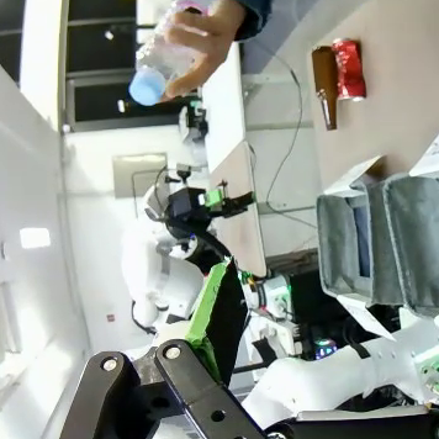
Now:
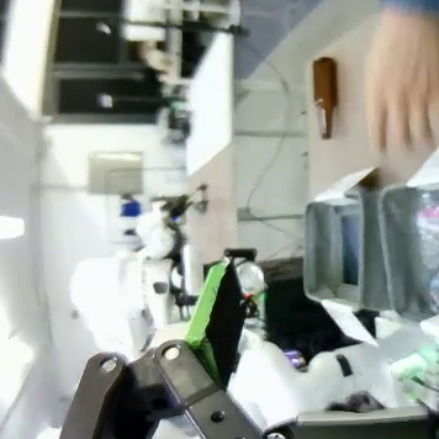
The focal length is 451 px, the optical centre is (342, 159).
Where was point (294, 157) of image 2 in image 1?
[311, 147]
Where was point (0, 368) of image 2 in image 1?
[38, 377]
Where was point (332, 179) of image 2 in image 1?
[340, 170]
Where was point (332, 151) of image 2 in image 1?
[338, 141]
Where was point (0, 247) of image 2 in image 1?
[31, 257]
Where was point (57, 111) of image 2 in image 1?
[76, 119]
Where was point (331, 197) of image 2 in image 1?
[339, 190]
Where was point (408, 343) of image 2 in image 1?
[431, 333]
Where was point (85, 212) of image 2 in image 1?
[114, 216]
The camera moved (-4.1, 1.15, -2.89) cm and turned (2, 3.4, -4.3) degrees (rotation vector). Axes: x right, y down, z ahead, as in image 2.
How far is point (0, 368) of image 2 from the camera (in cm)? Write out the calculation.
Match in image 1: (38, 377)
Lens distortion: too large to triangulate
Estimated depth ~ 276.7 cm
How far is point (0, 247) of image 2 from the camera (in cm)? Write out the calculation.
Match in image 1: (31, 257)
Lens distortion: too large to triangulate
Estimated depth ~ 333.1 cm
